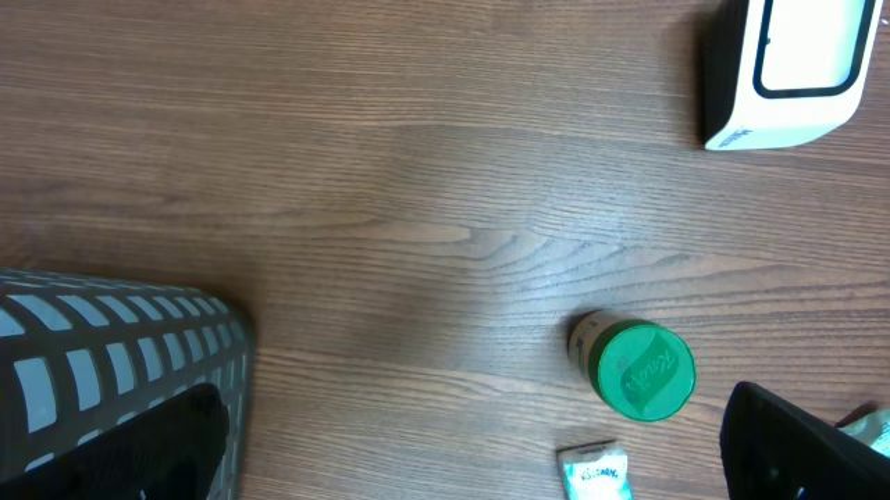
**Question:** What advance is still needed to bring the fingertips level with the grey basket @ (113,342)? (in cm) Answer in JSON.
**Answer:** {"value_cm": 9.1}

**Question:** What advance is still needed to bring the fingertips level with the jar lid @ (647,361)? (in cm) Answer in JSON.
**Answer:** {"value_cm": 16.5}

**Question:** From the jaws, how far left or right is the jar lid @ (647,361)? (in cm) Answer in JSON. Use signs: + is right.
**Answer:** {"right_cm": 13.3}

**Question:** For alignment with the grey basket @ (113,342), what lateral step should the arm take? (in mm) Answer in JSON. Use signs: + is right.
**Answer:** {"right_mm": -149}

